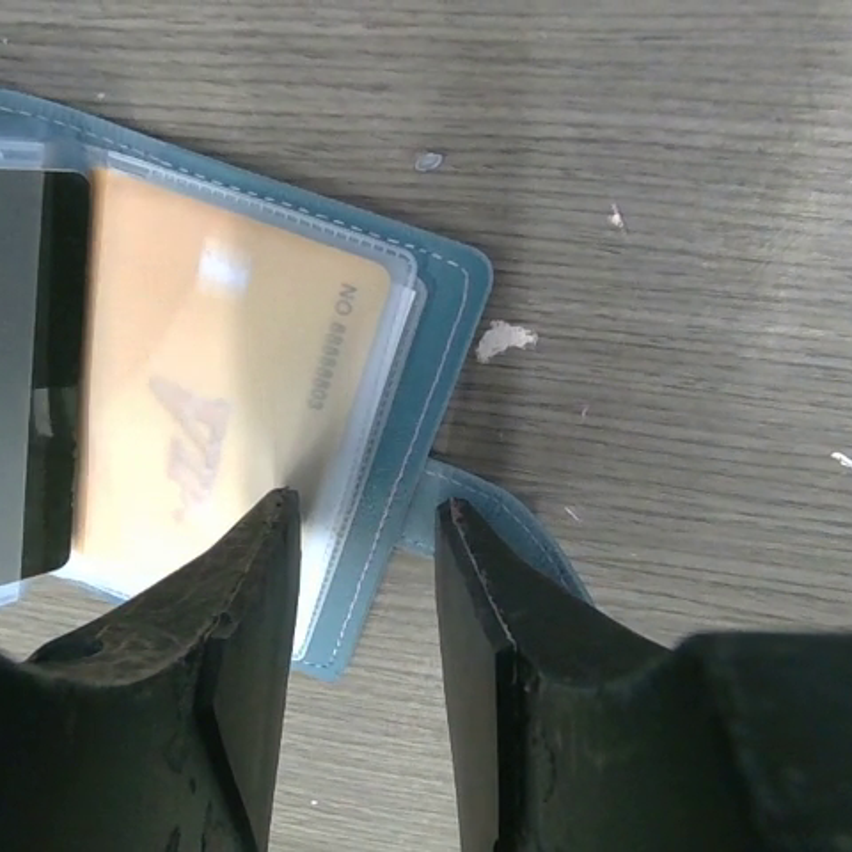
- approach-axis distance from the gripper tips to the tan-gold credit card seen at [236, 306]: 2.0 cm
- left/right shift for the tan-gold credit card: 2.2 cm left
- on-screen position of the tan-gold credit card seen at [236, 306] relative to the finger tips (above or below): above
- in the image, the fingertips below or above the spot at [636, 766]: above
